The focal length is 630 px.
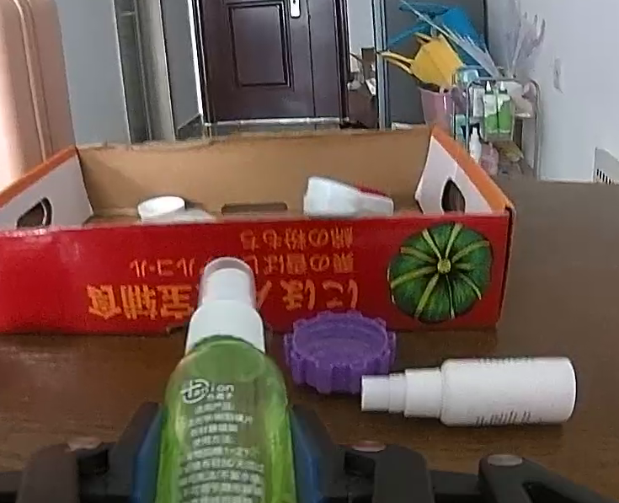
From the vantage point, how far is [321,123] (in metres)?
4.703

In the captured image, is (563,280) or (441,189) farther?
(441,189)

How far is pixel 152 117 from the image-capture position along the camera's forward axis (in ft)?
13.136

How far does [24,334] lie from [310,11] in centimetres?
454.6

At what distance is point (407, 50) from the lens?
2.790 m

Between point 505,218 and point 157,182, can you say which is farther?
point 157,182

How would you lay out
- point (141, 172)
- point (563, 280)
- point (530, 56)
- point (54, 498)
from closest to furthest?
1. point (54, 498)
2. point (563, 280)
3. point (141, 172)
4. point (530, 56)

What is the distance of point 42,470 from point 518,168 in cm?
209.0

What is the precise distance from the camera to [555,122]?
1.805m

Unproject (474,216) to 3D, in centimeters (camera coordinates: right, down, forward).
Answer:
(8.7, -1.8, 32.2)

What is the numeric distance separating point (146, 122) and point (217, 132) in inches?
31.34

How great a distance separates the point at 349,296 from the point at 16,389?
18.7 centimetres

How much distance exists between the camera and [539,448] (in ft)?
0.827

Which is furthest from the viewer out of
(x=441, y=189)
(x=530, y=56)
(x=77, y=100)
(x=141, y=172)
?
(x=77, y=100)

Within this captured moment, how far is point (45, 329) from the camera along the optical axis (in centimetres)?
35.5

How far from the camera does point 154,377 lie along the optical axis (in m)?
0.315

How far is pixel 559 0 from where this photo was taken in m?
1.656

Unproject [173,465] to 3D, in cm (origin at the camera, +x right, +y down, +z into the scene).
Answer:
(-2.6, 4.2, 11.7)

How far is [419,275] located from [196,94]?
15.445 feet

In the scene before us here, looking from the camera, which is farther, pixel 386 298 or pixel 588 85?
pixel 588 85

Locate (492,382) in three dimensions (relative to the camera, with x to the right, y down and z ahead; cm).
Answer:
(8.0, 5.5, 25.9)

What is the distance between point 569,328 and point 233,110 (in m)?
4.715

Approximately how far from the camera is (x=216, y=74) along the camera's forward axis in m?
4.750
